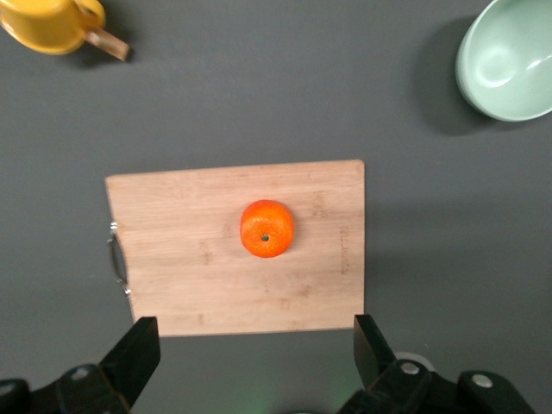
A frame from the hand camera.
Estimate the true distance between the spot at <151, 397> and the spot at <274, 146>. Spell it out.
forty-four centimetres
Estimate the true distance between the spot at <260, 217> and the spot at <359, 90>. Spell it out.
twenty centimetres
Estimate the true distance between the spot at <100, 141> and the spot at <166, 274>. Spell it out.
twenty centimetres
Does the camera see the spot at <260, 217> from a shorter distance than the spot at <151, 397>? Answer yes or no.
yes
